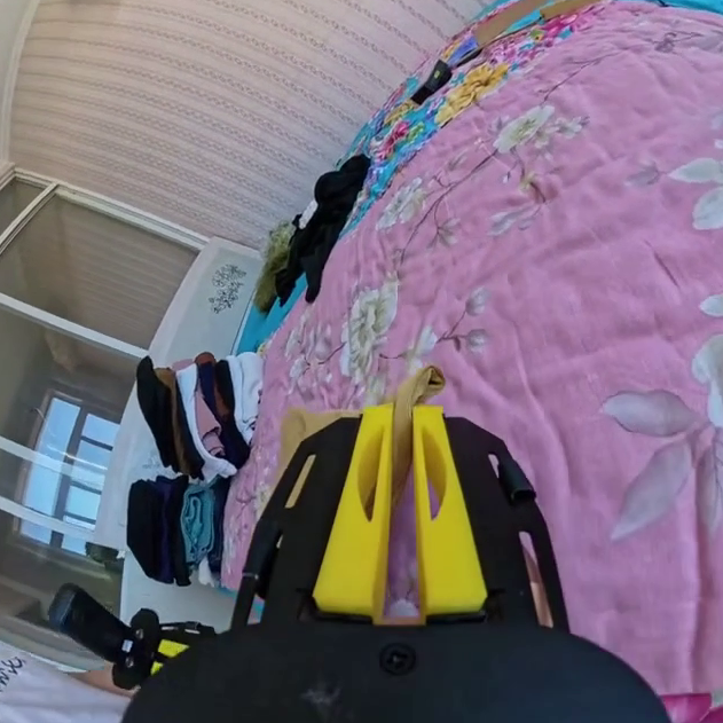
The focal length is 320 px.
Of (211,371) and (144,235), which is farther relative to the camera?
(144,235)

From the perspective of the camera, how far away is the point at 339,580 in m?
0.06

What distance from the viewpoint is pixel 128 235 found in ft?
6.55

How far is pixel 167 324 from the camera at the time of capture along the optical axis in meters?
1.72

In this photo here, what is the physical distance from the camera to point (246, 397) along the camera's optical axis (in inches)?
38.10

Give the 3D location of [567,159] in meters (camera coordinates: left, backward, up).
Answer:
(-0.212, -0.268, 0.228)

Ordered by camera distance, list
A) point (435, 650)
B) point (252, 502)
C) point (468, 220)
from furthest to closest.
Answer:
point (252, 502) > point (468, 220) > point (435, 650)

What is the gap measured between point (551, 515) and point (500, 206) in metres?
0.33

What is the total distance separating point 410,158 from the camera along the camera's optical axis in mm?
678

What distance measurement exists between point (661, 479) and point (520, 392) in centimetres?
12.1

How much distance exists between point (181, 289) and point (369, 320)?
1.80 meters

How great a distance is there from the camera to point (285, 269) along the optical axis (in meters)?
1.24

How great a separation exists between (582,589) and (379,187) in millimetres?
911

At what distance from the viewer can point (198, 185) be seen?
6.005 ft

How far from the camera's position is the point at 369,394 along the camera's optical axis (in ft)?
1.40

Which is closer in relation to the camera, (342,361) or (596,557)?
(596,557)

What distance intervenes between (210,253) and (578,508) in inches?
94.48

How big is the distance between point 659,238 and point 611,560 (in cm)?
22.2

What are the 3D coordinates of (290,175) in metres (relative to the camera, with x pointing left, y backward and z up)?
(0.450, -1.806, 1.139)

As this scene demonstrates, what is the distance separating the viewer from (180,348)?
170.1 cm

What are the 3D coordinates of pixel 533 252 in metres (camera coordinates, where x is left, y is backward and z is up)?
(-0.156, -0.266, 0.106)

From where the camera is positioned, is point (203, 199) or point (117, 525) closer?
point (117, 525)

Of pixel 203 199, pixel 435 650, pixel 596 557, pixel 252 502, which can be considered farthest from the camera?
pixel 203 199
